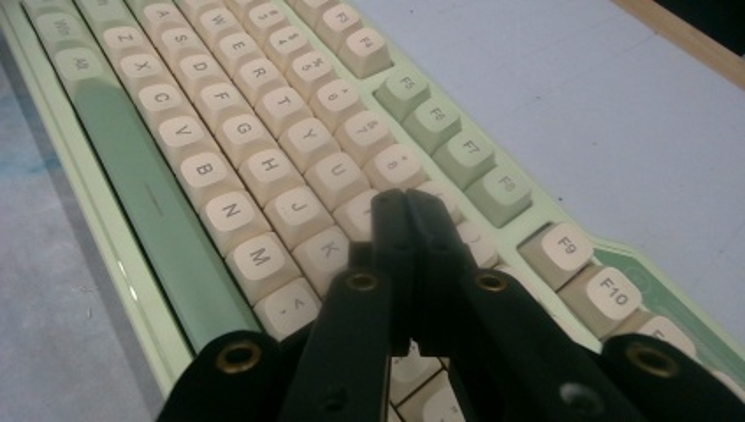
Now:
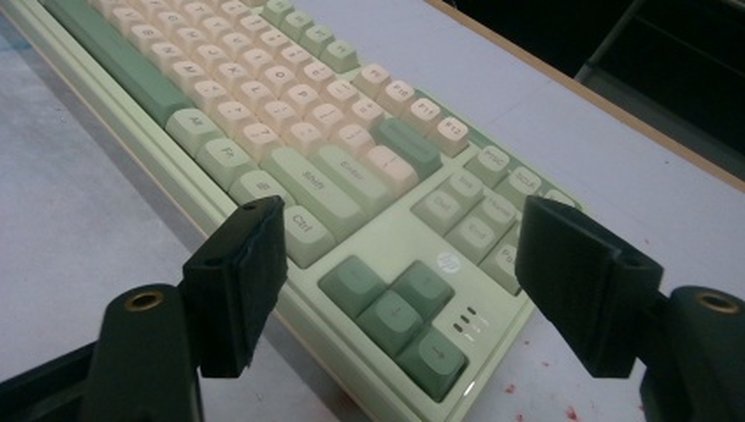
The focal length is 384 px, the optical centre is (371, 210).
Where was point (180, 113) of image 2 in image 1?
hidden
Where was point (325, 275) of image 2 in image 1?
out of view
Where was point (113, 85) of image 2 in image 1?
[146, 288]
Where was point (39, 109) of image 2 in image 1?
[60, 293]
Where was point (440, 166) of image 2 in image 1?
out of view
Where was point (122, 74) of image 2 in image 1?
[159, 271]
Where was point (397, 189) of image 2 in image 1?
out of view
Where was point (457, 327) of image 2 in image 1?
out of view
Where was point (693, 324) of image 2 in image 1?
on the gripper
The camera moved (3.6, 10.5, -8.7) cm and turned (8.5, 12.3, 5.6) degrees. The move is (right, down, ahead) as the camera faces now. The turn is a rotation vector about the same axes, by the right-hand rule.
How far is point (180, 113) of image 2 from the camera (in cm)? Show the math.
Match in image 1: hidden, so can't triangulate
Estimated depth ≈ 16.8 cm
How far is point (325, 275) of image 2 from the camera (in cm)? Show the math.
Match in image 1: out of view, so can't triangulate
Estimated depth ≈ 14.2 cm
